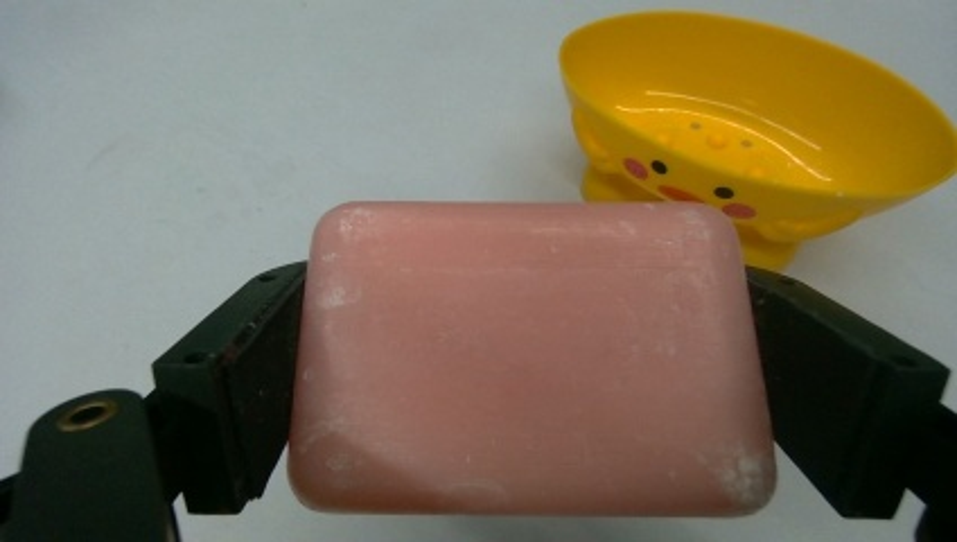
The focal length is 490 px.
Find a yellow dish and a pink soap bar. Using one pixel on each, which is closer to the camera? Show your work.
Yellow dish: at (736, 118), depth ≈ 19.3 cm
Pink soap bar: at (529, 380), depth ≈ 7.6 cm
Comparison: 7.6 < 19.3
Closer to the camera: pink soap bar
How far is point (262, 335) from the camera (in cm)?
7.2
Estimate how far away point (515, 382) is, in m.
0.08
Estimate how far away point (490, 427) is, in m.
0.07
